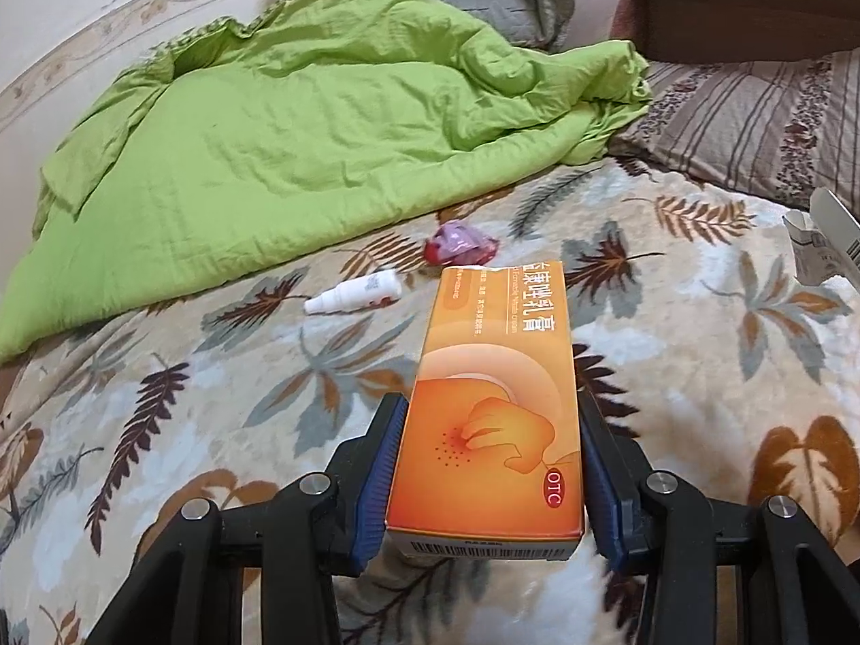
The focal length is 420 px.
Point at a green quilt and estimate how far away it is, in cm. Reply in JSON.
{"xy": [254, 147], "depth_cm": 53.4}
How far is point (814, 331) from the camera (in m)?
0.266
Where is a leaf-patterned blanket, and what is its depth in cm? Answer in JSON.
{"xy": [742, 380], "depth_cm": 24.7}
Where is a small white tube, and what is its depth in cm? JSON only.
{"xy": [379, 288], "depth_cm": 38.5}
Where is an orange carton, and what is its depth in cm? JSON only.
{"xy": [489, 466], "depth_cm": 9.6}
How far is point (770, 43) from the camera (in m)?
0.547
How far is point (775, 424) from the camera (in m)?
0.213
